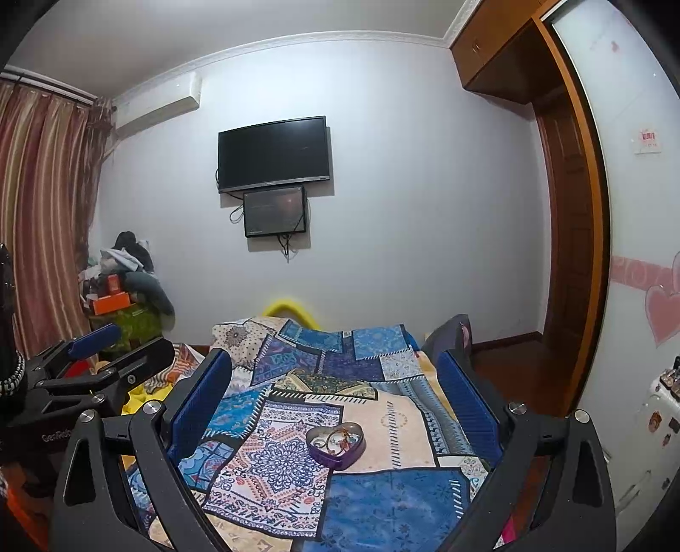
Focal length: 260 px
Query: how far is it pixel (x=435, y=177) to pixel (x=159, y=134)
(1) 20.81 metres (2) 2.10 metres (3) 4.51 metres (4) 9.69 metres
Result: 2
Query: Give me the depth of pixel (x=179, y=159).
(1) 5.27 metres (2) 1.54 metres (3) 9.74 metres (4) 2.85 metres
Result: 2
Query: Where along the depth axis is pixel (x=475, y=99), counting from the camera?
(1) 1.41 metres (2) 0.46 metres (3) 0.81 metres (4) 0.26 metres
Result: 1
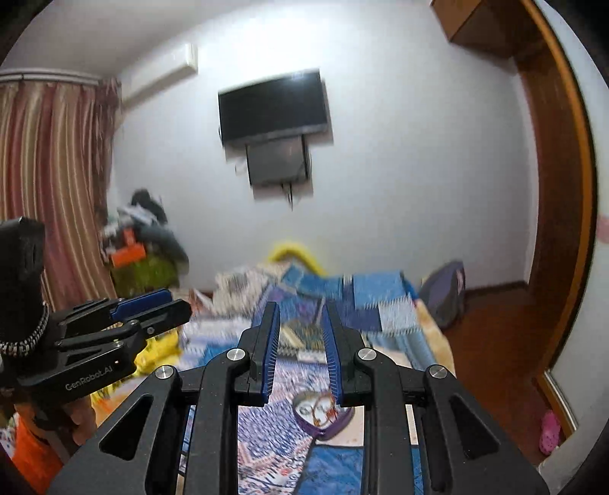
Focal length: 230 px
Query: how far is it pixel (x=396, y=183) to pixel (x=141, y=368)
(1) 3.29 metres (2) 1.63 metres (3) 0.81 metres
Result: 2
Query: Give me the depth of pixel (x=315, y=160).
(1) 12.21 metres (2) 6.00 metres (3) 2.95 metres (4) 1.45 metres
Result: 4
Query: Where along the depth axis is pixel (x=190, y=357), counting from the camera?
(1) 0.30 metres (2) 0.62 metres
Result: 2
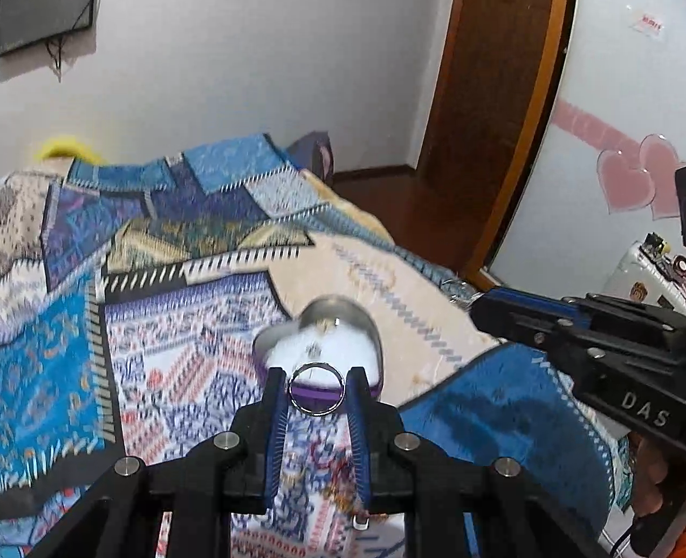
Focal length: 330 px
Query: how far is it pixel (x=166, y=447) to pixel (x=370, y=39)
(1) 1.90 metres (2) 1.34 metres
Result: 1
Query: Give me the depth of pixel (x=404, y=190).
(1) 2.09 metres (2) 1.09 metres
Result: 1
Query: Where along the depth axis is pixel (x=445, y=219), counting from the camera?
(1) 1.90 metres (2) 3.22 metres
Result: 1
